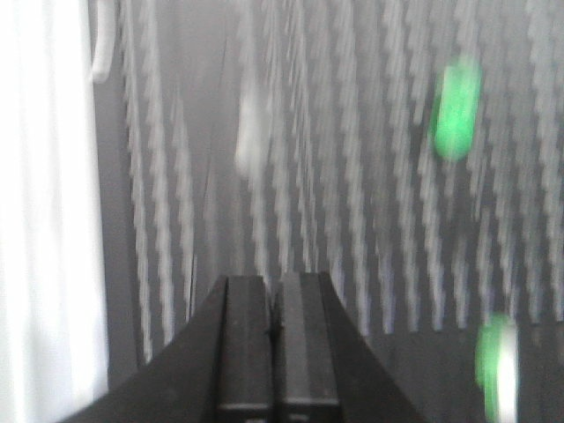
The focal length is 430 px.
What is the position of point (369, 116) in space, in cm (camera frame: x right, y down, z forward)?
(6.5, -5.0, 28.7)

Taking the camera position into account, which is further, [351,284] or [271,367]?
[351,284]

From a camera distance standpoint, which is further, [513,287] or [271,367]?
[513,287]

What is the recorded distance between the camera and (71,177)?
0.281 m

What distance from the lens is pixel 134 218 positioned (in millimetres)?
287

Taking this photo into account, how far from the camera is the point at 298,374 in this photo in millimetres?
75

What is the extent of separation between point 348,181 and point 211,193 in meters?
0.091

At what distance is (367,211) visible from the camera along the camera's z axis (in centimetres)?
28.5

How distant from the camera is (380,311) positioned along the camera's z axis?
0.283 meters

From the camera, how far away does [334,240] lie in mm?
284

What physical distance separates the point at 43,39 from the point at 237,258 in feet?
0.616

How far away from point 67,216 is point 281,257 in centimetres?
14.1

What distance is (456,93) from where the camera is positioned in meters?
0.281

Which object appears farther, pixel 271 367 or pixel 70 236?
pixel 70 236

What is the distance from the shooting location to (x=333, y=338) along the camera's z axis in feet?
0.276

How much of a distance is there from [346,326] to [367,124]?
8.54 inches

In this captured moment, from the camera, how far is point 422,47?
11.35 inches

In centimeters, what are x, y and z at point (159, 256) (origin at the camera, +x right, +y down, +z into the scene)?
(-7.4, 4.2, 28.7)

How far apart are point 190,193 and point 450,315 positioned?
0.187 metres

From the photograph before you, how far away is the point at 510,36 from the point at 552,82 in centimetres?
4.1

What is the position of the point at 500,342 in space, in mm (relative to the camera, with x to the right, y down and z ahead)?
(149, 97, 283)
